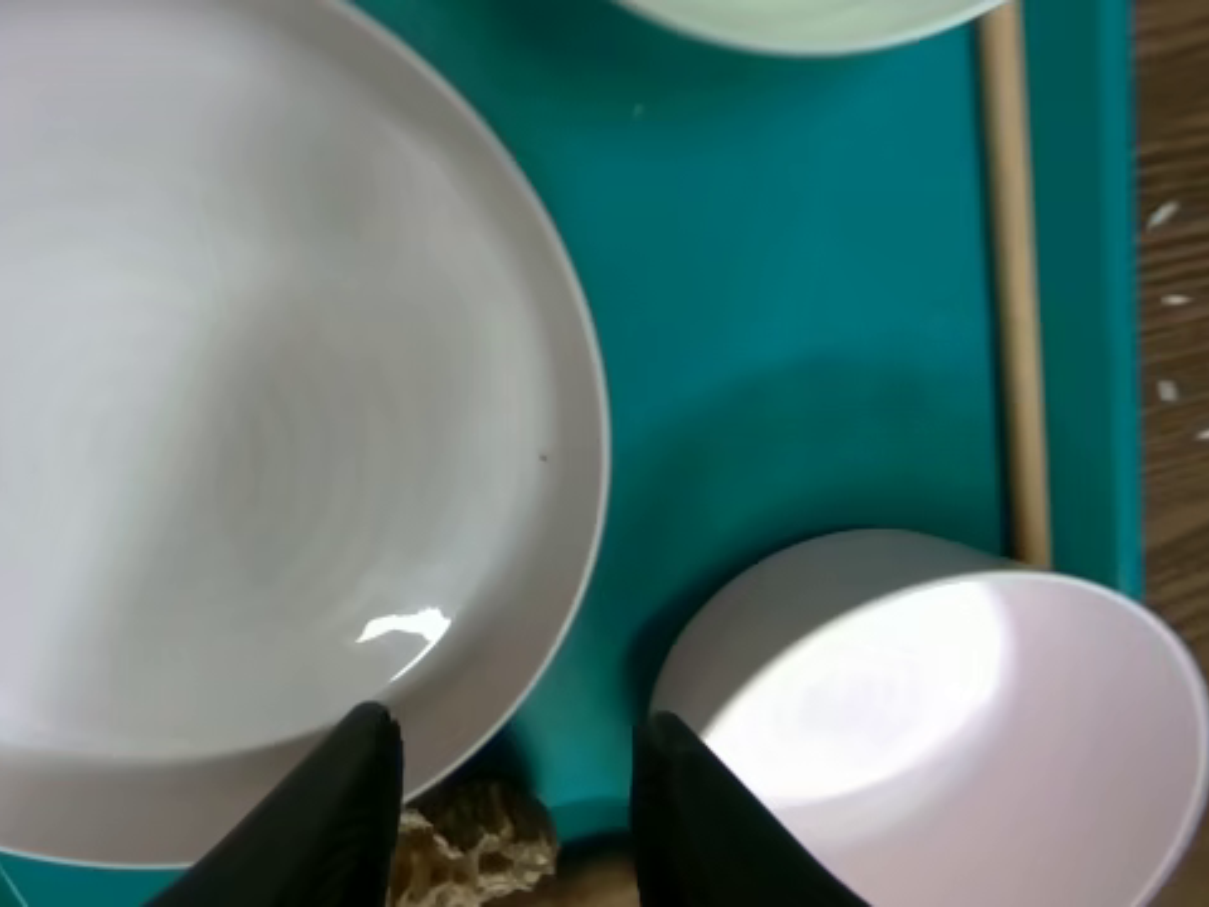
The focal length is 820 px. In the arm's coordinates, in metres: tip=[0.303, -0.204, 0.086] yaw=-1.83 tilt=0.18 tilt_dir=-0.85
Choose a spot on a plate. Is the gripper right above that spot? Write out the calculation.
Plate: pixel (159, 394)
Spot straight below the gripper: (473, 484)
Gap right in the picture ≈ -0.064 m
Gap up in the picture ≈ 0.020 m
Picture right, in the arm's axes = (cos(yaw), sin(yaw)) = (cos(-1.83), sin(-1.83)) = (-0.256, -0.967)
Picture up, in the arm's axes = (-sin(yaw), cos(yaw)) = (0.967, -0.256)
Move = gap right × picture right + gap up × picture up = -0.064 × (-0.256, -0.967) + 0.020 × (0.967, -0.256) = (0.036, 0.057) m
Target = tip + move = (0.303, -0.204) + (0.036, 0.057) = (0.339, -0.147) m
Length of the move = √(0.036² + 0.057²) = 0.067 m
Lined up (within 0.02 m)? 0.067 ≥ 0.02, so no
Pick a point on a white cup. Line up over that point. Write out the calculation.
White cup: pixel (945, 701)
Spot straight below the gripper: (473, 484)
Gap right in the picture ≈ 0.124 m
Gap up in the picture ≈ -0.065 m
Picture right, in the arm's axes = (cos(yaw), sin(yaw)) = (cos(-1.83), sin(-1.83)) = (-0.256, -0.967)
Picture up, in the arm's axes = (-sin(yaw), cos(yaw)) = (0.967, -0.256)
Move = gap right × picture right + gap up × picture up = 0.124 × (-0.256, -0.967) + (-0.065) × (0.967, -0.256) = (-0.095, -0.103) m
Target = tip + move = (0.303, -0.204) + (-0.095, -0.103) = (0.208, -0.307) m
Length of the move = √((-0.095)² + (-0.103)²) = 0.140 m
Lined up before moving (within 0.02 m)? 0.140 ≥ 0.02, so no
